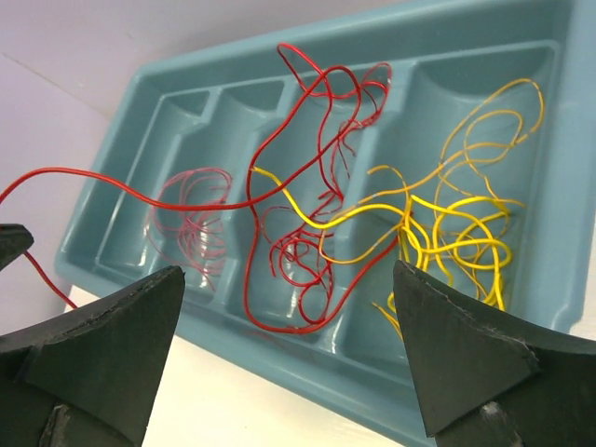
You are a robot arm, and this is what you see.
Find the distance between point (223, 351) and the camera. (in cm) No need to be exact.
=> 27
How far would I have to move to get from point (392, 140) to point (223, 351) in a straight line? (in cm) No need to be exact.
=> 21
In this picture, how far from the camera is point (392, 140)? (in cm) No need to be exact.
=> 29
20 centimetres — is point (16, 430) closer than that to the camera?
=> yes
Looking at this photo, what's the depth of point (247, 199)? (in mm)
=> 341
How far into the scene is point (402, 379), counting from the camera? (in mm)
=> 240
